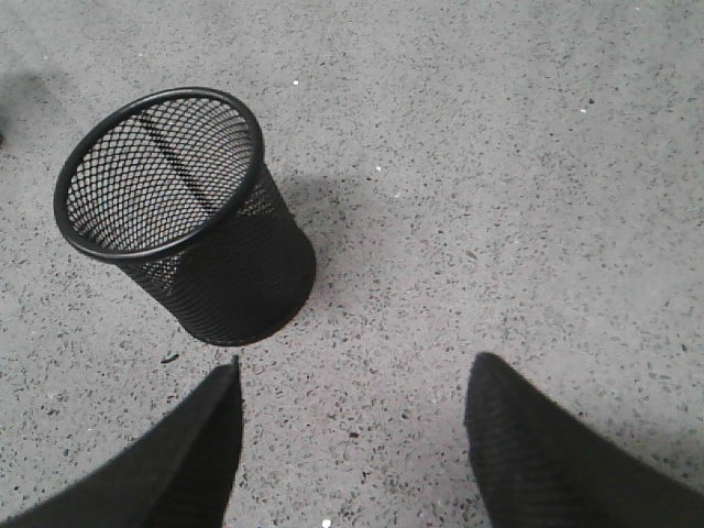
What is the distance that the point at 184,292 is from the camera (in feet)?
0.752

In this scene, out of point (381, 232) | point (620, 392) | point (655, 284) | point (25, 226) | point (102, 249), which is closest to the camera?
point (102, 249)

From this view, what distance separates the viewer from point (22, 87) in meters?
0.447

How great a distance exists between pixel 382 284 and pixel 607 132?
0.151 metres

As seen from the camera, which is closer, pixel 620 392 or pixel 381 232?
pixel 620 392

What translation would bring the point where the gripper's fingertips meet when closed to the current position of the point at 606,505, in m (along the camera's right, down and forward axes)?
(0.028, -0.003, -0.055)

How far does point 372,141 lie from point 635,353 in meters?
0.187

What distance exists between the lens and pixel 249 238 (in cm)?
22.3

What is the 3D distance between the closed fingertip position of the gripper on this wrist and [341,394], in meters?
0.141

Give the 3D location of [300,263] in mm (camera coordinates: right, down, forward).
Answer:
(-28, 6, 275)

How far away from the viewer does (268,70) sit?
0.392 meters

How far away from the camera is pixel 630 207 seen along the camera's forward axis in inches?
10.72

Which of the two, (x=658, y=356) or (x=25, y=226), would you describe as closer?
(x=658, y=356)

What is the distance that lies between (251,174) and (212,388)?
12.3cm

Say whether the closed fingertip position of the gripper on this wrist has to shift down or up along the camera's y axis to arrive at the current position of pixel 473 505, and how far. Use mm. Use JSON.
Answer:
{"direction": "down", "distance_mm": 70}

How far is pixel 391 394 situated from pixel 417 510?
49mm

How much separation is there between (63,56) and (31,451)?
337 mm

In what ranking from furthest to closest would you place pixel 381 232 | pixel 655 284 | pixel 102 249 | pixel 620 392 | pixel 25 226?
pixel 25 226 > pixel 381 232 > pixel 655 284 > pixel 620 392 > pixel 102 249

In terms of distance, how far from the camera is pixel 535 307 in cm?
25.5

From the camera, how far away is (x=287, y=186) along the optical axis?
0.329 meters

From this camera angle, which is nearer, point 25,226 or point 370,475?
point 370,475

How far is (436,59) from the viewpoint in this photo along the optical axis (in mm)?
361

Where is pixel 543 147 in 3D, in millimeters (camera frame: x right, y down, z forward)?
(105, -59, 303)

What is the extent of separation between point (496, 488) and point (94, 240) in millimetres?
193

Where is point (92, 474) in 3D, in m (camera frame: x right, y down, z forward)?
(-0.036, 0.031, 0.075)

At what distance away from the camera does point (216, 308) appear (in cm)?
24.5

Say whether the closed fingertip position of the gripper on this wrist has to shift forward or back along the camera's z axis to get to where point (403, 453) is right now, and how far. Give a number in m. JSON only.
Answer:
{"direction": "forward", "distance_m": 0.117}
